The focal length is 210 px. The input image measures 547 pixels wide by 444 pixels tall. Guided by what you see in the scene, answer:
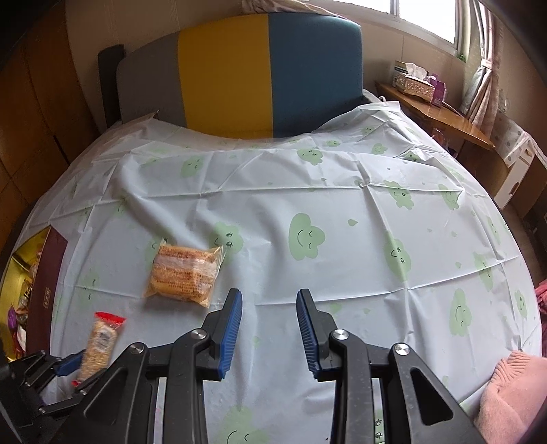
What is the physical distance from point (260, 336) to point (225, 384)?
5.8 centimetres

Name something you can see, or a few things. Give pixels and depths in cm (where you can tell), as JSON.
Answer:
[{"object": "pink sleeve", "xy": [506, 396]}, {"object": "square pack", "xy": [185, 273], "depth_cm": 20.2}, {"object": "clamped bar", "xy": [99, 345]}]

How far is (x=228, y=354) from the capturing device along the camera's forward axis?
0.07 m

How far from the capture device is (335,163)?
32.5 cm

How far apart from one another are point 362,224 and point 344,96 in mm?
684

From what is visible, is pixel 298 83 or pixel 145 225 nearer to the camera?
pixel 145 225

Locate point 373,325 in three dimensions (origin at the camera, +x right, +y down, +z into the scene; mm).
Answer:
(104, 87, 179)

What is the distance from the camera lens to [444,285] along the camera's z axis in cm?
19.0

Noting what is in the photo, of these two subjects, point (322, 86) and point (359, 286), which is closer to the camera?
point (359, 286)

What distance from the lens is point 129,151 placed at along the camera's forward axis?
40.6 centimetres

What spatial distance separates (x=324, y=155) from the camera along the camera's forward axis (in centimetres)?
34.1

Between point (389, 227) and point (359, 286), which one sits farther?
point (389, 227)

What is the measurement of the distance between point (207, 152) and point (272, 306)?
31.5cm

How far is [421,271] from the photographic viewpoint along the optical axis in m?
0.21

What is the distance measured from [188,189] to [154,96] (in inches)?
29.29

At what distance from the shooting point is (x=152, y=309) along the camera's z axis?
0.20m

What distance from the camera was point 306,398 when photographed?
143mm

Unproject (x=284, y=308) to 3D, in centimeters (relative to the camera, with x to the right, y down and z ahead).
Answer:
(1.6, 6.9, 19.8)
